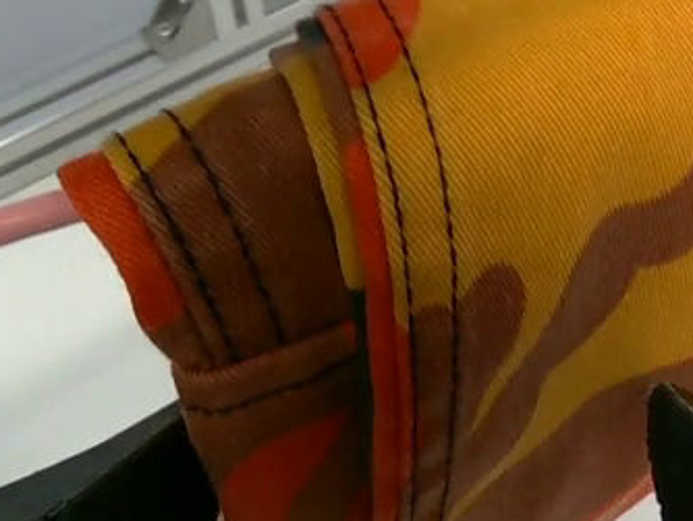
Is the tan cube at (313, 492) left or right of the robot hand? Can't see any tan cube.
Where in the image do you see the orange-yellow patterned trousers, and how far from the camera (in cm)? (581, 198), 11 cm
